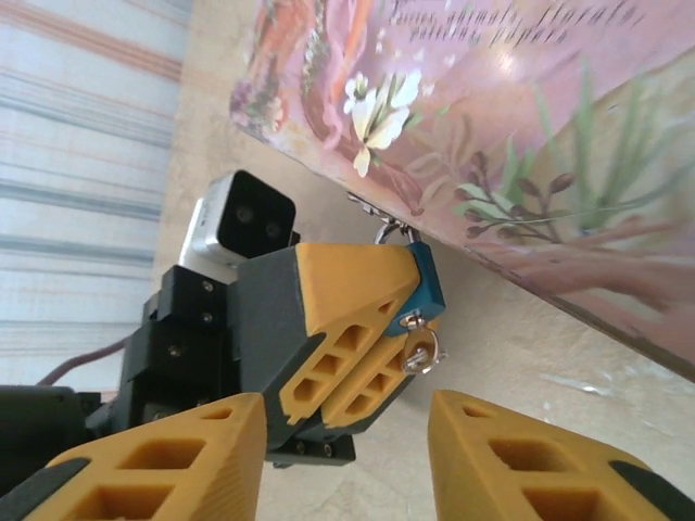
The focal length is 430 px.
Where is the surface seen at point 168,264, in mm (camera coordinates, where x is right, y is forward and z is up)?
(-235, 568, -9)

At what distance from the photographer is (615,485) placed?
5.8 centimetres

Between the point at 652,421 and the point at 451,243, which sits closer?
the point at 451,243

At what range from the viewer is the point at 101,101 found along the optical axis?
61.3 centimetres

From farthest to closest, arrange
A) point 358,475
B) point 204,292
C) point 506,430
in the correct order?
point 358,475 → point 204,292 → point 506,430

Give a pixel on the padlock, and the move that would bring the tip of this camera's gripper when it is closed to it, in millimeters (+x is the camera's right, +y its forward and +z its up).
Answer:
(427, 291), offset (25, 40, 23)

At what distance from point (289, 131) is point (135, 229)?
0.577 m

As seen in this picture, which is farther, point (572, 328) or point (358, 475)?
point (358, 475)

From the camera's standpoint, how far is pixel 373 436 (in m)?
0.233

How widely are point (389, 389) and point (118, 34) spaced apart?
0.684 meters

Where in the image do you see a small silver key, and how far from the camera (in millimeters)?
(420, 348), 143 millimeters

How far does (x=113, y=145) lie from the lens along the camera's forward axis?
628mm

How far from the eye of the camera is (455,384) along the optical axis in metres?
0.195

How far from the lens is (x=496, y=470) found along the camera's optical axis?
62 mm

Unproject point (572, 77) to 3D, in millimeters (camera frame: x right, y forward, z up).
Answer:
(44, 82, 35)

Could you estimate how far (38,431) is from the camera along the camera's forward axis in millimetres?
161

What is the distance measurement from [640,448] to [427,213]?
108mm

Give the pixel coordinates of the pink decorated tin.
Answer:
[521,130]

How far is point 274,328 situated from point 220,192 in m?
0.091

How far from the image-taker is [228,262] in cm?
19.9
